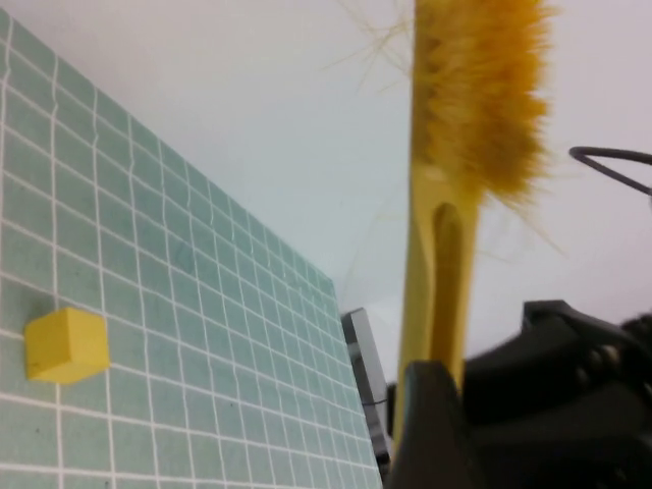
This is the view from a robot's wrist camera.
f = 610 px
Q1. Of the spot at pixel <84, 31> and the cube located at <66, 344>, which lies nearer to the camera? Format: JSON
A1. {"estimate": "cube located at <66, 344>"}

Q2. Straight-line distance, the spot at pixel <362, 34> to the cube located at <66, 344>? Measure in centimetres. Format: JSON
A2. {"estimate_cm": 40.6}

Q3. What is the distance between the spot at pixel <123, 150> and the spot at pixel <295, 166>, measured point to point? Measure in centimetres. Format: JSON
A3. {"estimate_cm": 22.0}

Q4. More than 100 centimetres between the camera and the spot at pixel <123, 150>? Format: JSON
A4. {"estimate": false}

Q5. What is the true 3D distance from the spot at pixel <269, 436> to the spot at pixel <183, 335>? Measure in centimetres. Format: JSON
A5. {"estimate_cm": 16.3}

